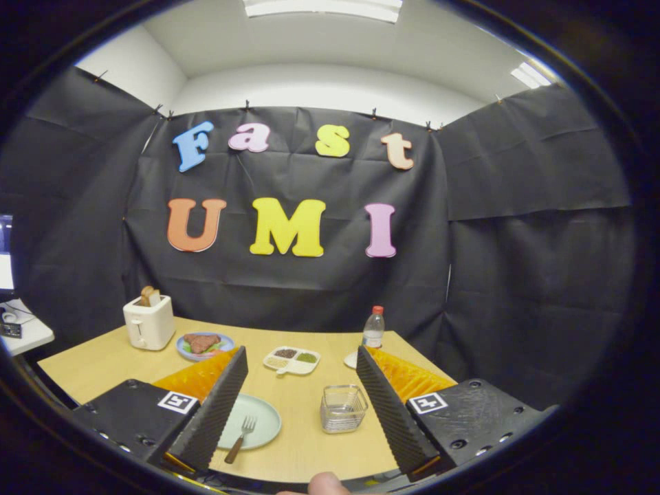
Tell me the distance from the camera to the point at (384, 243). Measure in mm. approximately 1110mm
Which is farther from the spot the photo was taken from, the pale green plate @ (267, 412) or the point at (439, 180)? the point at (439, 180)
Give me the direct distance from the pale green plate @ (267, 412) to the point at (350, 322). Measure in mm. approximately 767mm
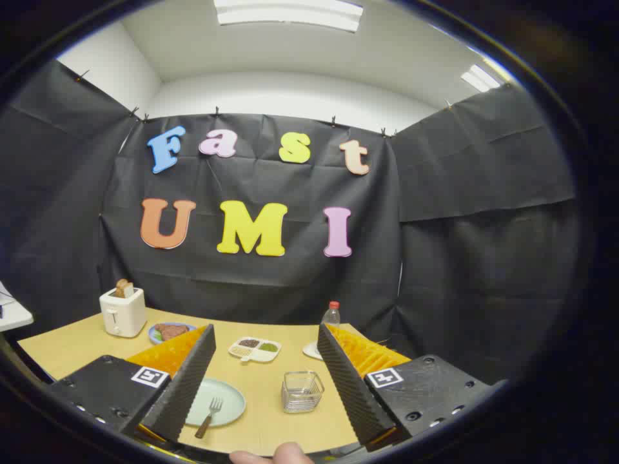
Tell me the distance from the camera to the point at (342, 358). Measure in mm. approximately 86mm
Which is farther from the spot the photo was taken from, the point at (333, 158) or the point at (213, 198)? the point at (333, 158)
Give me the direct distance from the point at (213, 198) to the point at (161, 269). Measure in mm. approximately 533mm
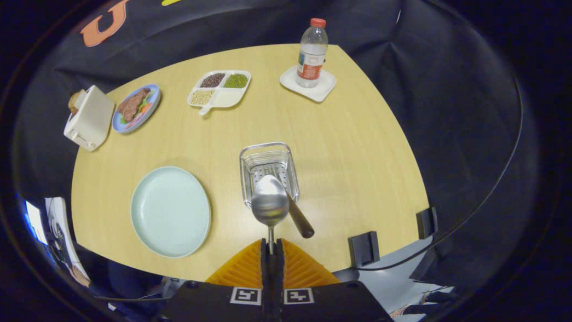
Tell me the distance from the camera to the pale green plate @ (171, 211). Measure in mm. approximately 290mm
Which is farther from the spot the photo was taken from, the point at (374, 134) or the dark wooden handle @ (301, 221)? the point at (374, 134)
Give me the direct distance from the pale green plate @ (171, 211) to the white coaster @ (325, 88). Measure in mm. approximately 486mm
